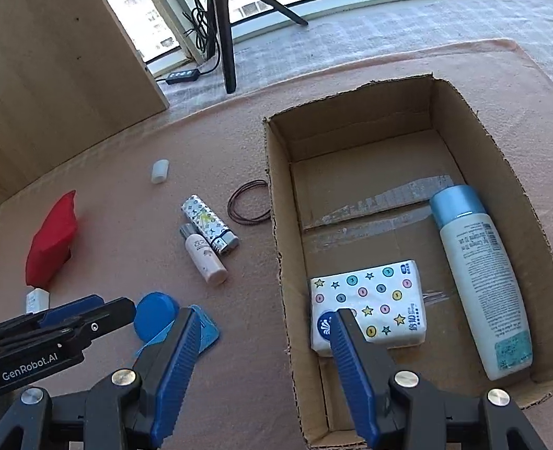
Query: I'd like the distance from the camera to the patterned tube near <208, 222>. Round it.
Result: 30 centimetres.
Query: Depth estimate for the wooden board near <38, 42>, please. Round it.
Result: 33 centimetres.
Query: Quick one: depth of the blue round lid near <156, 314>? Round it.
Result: 27 centimetres.
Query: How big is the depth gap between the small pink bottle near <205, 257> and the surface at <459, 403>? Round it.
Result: 21 centimetres.
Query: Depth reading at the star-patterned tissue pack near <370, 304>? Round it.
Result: 20 centimetres.
